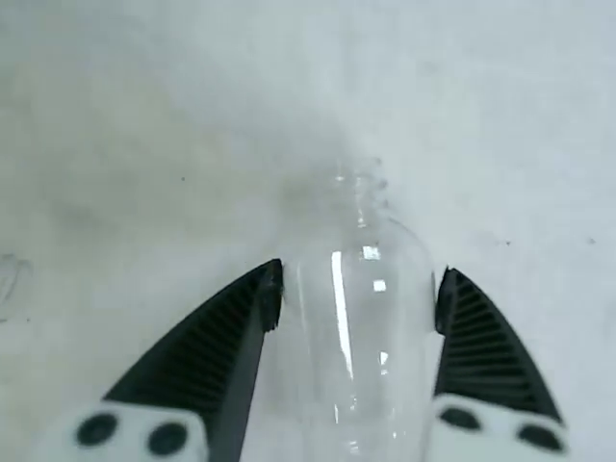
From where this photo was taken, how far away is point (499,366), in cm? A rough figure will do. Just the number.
9
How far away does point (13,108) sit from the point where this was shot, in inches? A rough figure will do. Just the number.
5
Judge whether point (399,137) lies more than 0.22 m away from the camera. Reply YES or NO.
NO
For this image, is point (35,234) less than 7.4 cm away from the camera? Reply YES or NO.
NO
